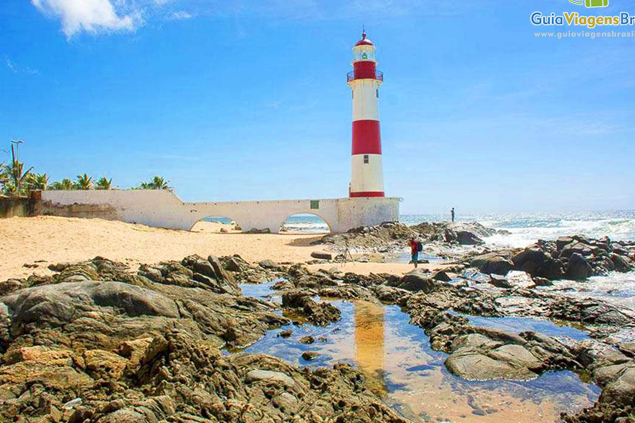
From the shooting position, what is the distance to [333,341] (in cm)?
962

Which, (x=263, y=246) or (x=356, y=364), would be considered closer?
(x=356, y=364)

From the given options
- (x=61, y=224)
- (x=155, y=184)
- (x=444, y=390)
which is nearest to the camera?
(x=444, y=390)

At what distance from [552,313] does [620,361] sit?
15.3ft

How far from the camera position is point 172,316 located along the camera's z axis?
370 inches

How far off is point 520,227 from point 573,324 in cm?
4659

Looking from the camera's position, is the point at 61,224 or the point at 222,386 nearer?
the point at 222,386

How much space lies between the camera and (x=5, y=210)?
26.9m

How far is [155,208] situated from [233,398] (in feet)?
97.6

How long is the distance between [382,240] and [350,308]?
1712cm

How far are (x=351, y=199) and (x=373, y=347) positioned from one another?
23.6 meters

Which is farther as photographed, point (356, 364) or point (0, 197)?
point (0, 197)

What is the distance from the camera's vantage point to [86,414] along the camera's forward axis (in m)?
4.59

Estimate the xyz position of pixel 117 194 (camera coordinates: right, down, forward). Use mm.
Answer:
(-14417, -1205, 32789)

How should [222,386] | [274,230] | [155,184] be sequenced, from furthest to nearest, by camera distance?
[155,184]
[274,230]
[222,386]

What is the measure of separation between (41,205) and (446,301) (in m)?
29.9

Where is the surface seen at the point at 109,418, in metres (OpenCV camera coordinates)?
(-1.90, 1.89, 4.21)

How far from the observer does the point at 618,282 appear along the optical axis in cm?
1684

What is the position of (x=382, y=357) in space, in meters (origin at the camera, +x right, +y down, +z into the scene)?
(1.27, 2.83, 8.66)

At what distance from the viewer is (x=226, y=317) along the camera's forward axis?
10.4 m

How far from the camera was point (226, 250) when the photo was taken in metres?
23.9

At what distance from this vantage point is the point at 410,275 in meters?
15.3

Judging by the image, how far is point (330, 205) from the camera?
3323 centimetres
